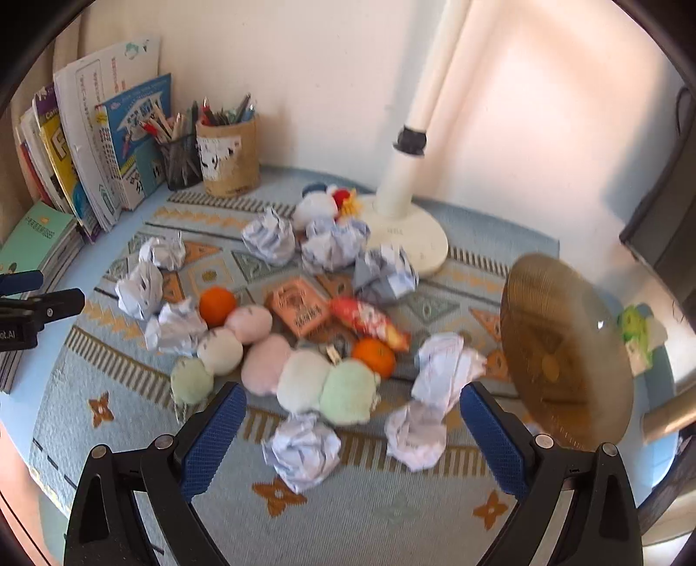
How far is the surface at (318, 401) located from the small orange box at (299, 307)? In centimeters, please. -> 9.1cm
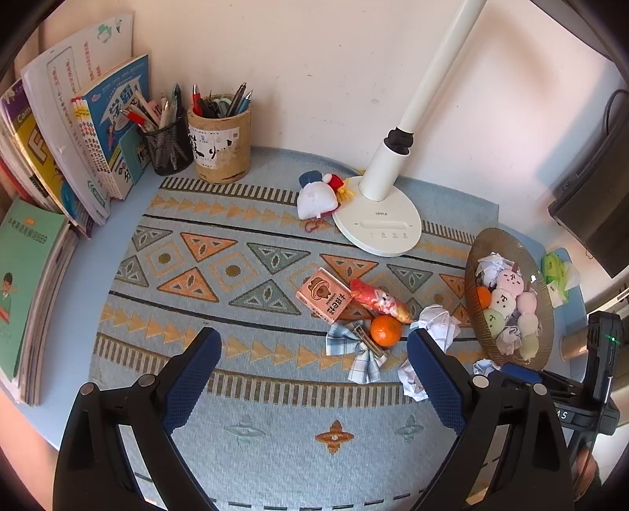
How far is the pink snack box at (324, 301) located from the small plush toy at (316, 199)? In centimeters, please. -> 14.3cm
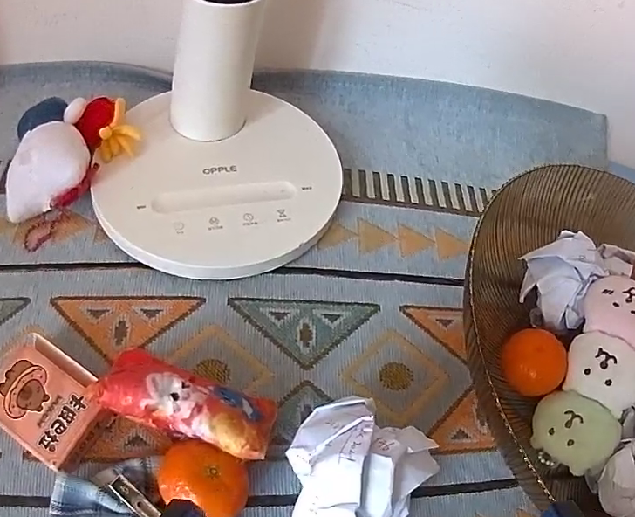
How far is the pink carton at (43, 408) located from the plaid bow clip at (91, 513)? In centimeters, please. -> 5.2cm
